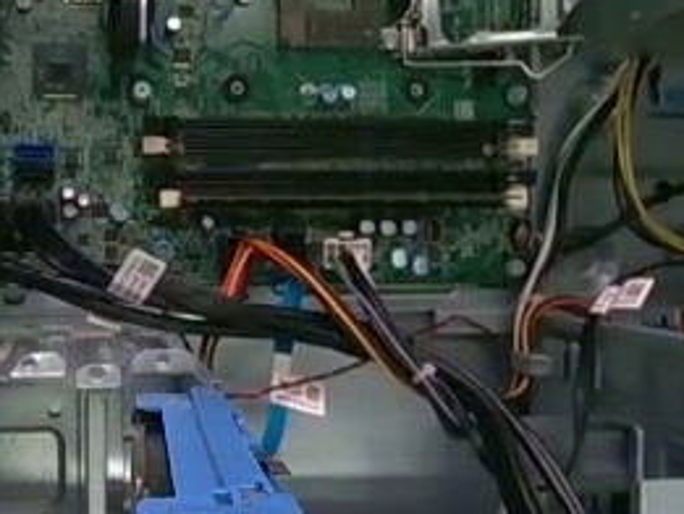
The estimated depth of the spot at pixel [197, 114] from the camera is 419 millimetres.
The range from the camera to the spot at pixel [108, 79] is 410 millimetres.
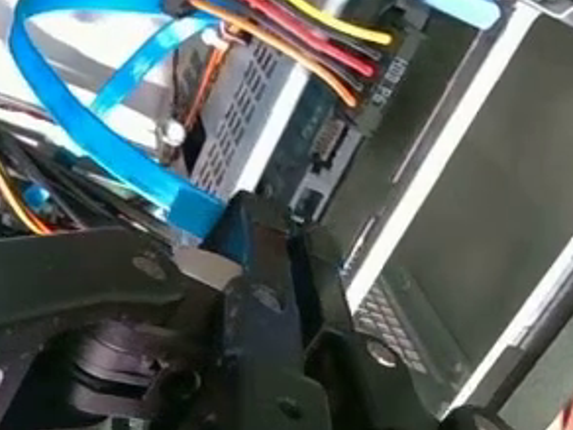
The estimated depth of the spot at pixel [189, 209] from the camera is 154 millimetres.
The range from the camera to the spot at pixel [236, 234] is 142 millimetres.
